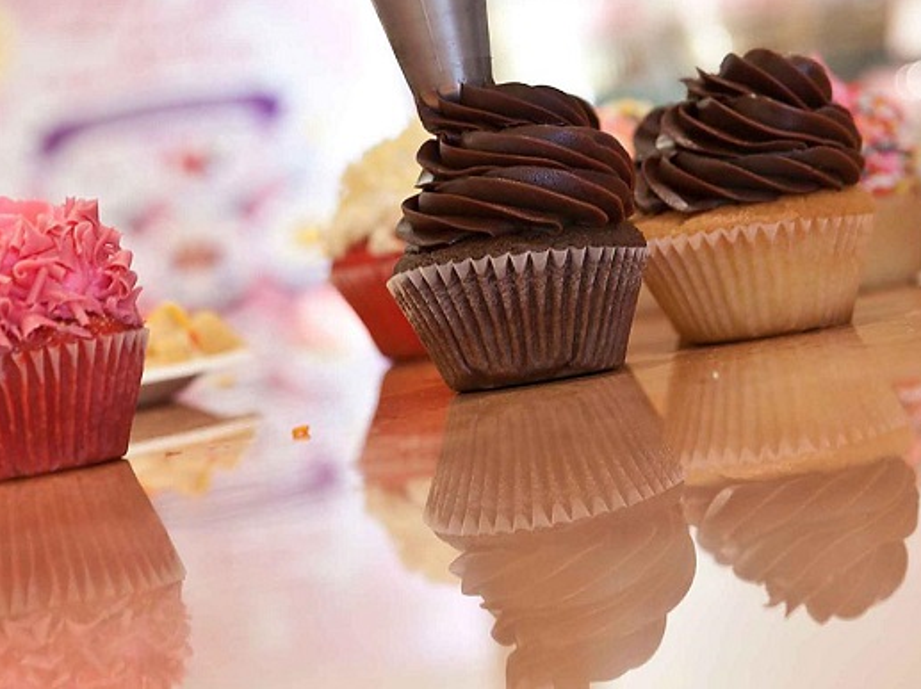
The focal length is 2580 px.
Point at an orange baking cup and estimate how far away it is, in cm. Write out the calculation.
Location: (376, 301)
Endpoints: (348, 251), (408, 360)
Size in pixels = sqrt((408 - 348)**2 + (360 - 251)**2) = 124 px
True size ~ 4.4 cm
Depth = focal length * true size / size in pixels = 2580 * 4.4 / 124 = 91.5 cm
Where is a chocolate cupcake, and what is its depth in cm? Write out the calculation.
Location: (519, 241)
Endpoints: (512, 84), (526, 383)
Size in pixels = sqrt((526 - 512)**2 + (383 - 84)**2) = 299 px
True size ~ 7.7 cm
Depth = focal length * true size / size in pixels = 2580 * 7.7 / 299 = 66.4 cm
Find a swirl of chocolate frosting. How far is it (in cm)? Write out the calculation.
Location: (513, 166)
Endpoints: (421, 175), (629, 159)
Size in pixels = sqrt((629 - 421)**2 + (175 - 159)**2) = 209 px
True size ~ 5.4 cm
Depth = focal length * true size / size in pixels = 2580 * 5.4 / 209 = 66.7 cm
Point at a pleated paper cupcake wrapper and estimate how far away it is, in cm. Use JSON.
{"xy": [22, 406], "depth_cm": 65.7}
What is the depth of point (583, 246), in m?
0.667
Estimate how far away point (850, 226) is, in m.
0.725
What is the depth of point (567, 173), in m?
0.667
